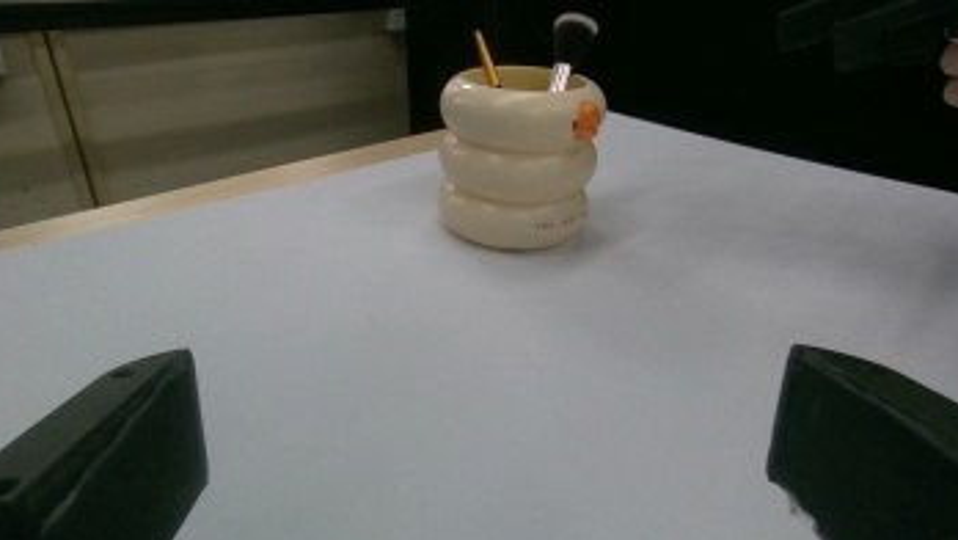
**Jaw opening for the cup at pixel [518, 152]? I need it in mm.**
98

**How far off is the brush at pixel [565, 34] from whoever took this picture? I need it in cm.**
37.8

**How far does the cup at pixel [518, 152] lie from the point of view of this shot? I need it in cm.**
35.3

